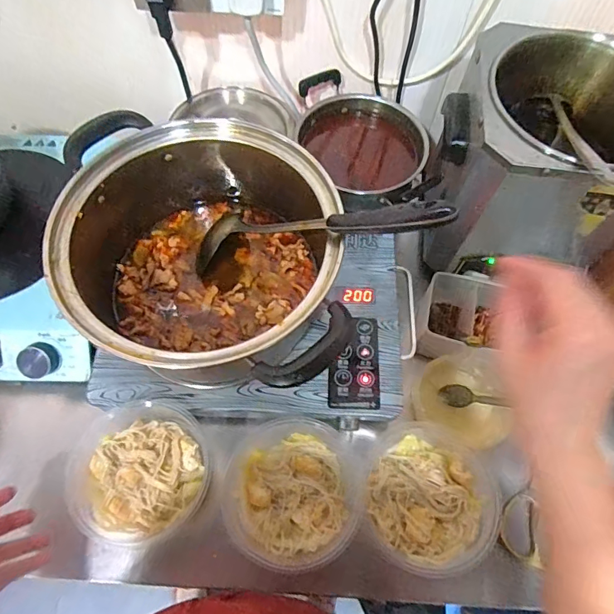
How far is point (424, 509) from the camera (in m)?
0.459
